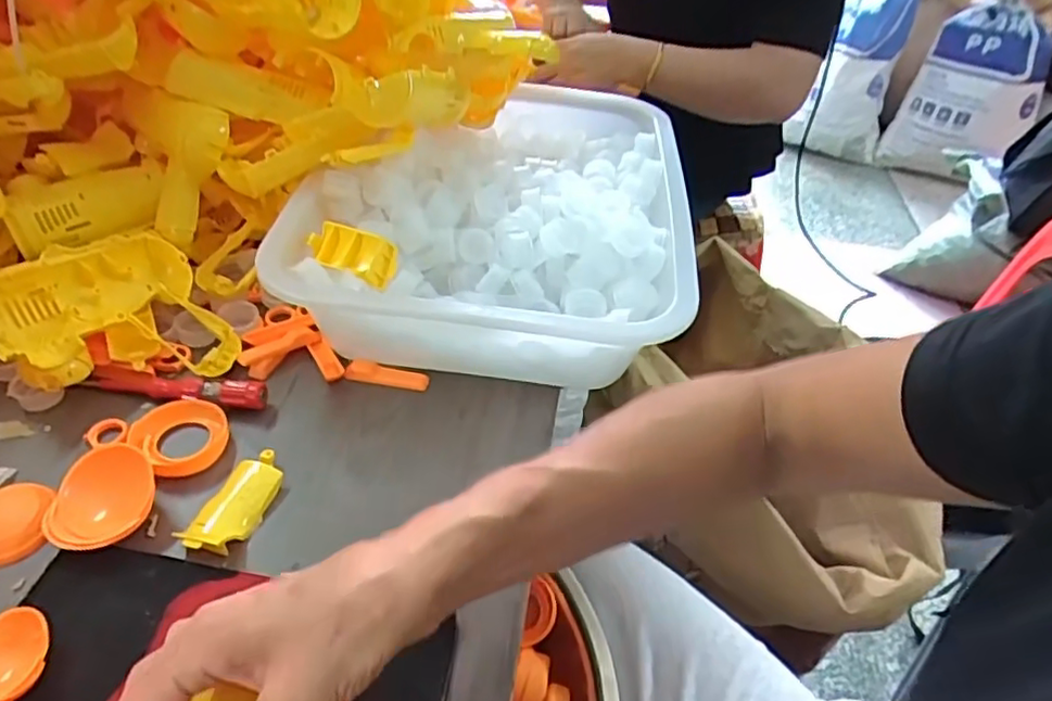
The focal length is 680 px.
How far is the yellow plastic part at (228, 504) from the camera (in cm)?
41.1
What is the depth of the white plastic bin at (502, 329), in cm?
59.0
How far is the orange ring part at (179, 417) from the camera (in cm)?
44.6
